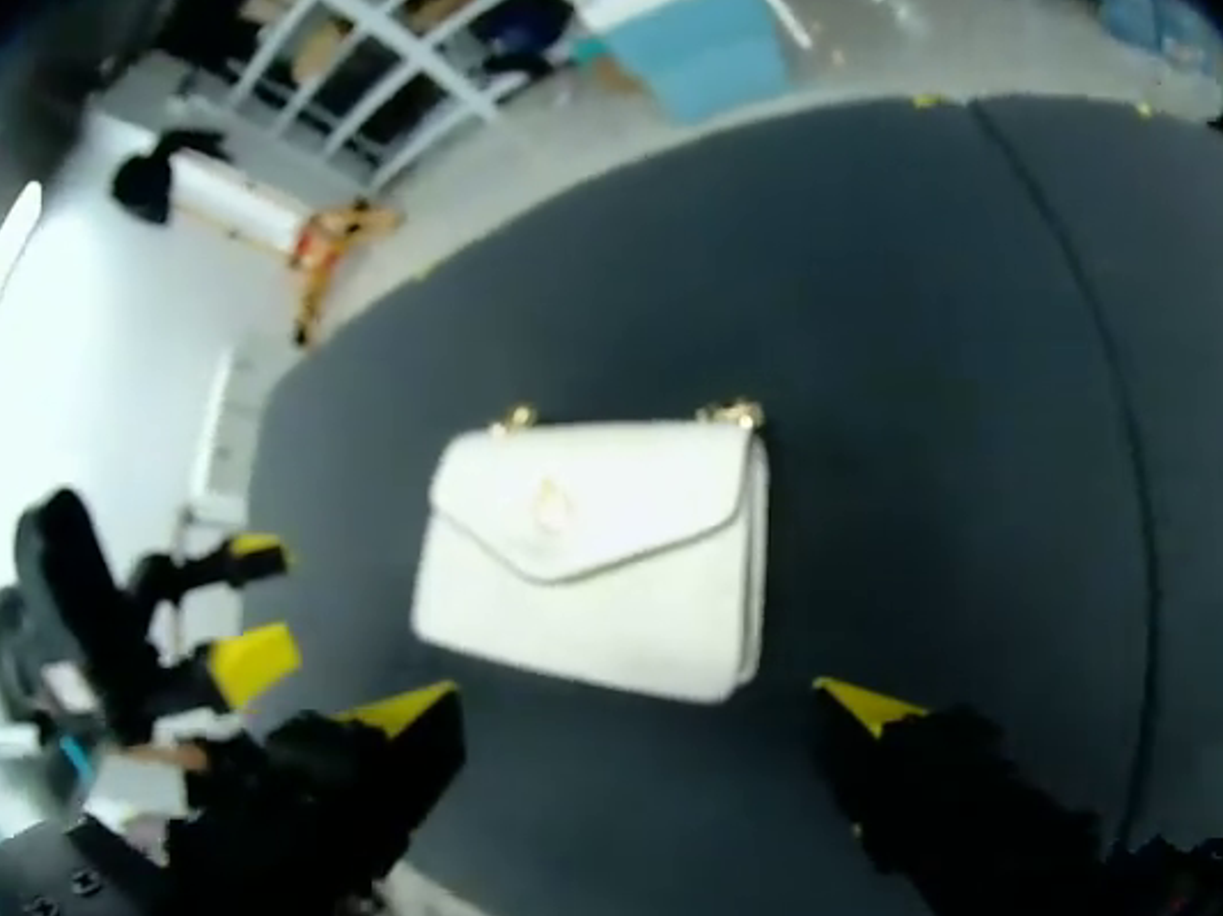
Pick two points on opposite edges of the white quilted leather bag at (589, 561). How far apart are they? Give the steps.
True span ≈ 13.2 cm
Edges: (585, 680), (595, 426)
Apparent span = √((595 − 585)² + (680 − 426)²) = 254 px
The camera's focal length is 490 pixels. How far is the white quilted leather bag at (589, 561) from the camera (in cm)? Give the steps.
Distance = focal length × true span ÷ apparent span = 490 × 13.2 ÷ 254 = 25.5 cm
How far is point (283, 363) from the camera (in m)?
2.160
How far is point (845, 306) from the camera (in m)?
0.258
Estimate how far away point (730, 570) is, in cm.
21.1
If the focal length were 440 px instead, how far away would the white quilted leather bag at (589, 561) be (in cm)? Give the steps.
Distance = focal length × true span ÷ apparent span = 440 × 13.2 ÷ 254 = 22.9 cm
